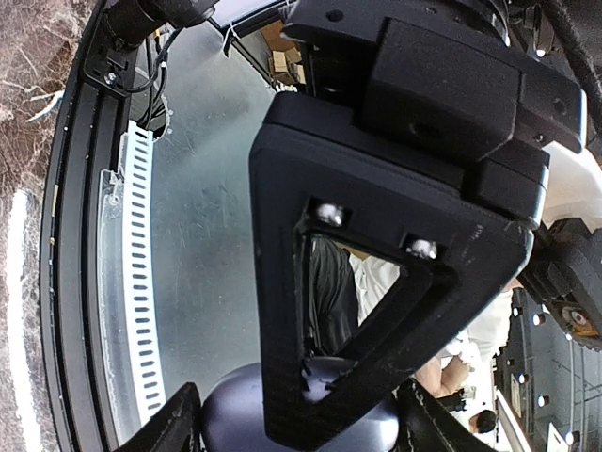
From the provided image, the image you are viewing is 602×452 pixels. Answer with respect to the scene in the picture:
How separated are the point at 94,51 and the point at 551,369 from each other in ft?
15.04

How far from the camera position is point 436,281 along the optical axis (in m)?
0.07

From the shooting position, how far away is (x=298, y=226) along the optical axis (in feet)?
0.21

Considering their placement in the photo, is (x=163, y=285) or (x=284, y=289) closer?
(x=284, y=289)

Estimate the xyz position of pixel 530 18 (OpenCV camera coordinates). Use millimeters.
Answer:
(91, -80, 82)

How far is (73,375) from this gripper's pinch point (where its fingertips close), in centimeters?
22.3

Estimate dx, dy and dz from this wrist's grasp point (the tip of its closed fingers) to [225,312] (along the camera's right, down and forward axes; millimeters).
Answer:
(-92, 58, 320)

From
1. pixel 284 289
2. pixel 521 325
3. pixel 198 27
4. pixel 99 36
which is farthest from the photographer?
pixel 521 325

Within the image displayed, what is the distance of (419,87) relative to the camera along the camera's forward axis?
1.81 inches

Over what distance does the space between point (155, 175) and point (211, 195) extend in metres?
0.10

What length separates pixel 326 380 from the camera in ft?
0.25

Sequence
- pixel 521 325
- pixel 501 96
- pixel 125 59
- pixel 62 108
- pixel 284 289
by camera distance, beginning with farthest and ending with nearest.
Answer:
pixel 521 325, pixel 125 59, pixel 62 108, pixel 284 289, pixel 501 96

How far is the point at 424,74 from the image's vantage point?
46mm

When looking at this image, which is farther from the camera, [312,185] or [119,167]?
[119,167]

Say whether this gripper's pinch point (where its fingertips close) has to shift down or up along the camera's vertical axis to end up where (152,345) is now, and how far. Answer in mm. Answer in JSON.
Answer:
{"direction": "down", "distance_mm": 64}

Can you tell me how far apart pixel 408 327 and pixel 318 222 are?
0.03 meters

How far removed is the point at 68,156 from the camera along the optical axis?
244 millimetres

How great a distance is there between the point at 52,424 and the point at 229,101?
21.45 inches

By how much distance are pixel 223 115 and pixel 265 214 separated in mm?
506

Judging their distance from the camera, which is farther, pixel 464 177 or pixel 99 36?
pixel 99 36

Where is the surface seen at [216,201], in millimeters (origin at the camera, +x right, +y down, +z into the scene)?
(-110, -36, 455)

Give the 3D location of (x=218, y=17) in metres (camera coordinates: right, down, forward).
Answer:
(-0.151, -0.425, 0.549)

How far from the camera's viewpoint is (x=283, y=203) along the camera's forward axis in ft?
0.21

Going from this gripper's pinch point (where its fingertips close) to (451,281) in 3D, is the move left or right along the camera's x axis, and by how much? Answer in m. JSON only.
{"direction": "right", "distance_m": 0.031}

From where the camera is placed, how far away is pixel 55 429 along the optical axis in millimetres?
168

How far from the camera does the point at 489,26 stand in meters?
0.07

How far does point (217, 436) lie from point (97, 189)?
27.5cm
